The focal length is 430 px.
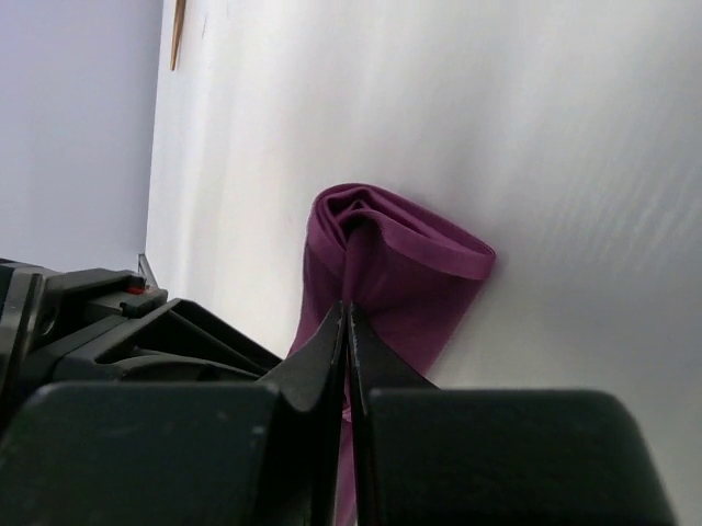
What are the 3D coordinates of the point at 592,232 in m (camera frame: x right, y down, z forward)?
(0.065, -0.008, 0.116)

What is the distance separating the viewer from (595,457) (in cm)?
3.0

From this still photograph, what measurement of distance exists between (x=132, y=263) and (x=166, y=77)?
12.06 inches

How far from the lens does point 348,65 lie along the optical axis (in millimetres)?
209

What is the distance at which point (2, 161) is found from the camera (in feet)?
1.785

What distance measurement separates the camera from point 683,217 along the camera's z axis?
0.099m

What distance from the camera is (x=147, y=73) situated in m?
0.587

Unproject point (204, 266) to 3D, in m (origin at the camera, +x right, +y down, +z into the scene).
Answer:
(-0.141, 0.004, 0.408)

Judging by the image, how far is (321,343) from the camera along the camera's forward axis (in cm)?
10.5

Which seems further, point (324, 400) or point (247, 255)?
point (247, 255)

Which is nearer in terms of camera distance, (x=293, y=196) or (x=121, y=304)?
(x=121, y=304)

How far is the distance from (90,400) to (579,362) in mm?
122

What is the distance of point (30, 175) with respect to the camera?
0.566m

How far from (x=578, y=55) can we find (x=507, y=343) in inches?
3.43

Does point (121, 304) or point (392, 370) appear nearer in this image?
point (392, 370)

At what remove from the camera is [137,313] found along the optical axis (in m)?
0.134

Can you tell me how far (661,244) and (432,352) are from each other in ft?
0.248

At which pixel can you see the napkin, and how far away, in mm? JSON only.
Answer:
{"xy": [406, 264], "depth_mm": 138}
